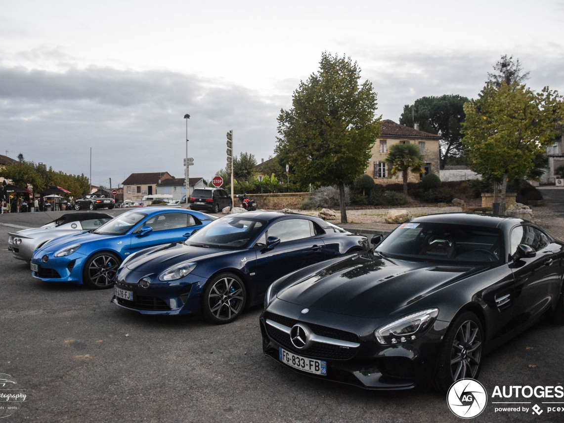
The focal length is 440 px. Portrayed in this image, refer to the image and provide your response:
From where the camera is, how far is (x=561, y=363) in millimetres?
4043

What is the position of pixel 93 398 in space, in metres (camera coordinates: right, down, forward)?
(-1.47, 1.46, 3.48)

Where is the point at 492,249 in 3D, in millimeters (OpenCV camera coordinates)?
(2048, 368, 4311)

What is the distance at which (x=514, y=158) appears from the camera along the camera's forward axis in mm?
18610

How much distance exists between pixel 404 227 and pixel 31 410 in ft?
12.9

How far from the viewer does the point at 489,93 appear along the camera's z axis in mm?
23773

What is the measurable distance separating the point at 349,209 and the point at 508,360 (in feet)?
92.3

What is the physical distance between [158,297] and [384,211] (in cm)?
2557

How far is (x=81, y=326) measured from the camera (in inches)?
215

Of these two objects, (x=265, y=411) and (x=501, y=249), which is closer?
(x=265, y=411)

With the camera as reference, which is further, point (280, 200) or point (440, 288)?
point (280, 200)

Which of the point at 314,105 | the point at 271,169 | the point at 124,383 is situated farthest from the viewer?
the point at 271,169

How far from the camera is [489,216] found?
4.99 metres

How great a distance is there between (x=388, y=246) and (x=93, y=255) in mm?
5047

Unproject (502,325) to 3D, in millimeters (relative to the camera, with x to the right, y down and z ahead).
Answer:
(1946, 1003, 3894)

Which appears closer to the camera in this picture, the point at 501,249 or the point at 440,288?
the point at 440,288

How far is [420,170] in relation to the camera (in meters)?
36.4

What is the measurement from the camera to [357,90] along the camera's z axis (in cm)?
2135

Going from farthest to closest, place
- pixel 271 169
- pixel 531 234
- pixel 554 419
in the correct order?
pixel 271 169 > pixel 531 234 > pixel 554 419

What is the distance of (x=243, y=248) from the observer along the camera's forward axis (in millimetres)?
5812

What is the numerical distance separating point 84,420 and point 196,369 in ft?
3.57

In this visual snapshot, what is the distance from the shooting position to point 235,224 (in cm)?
648

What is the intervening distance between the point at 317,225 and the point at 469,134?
17.5m
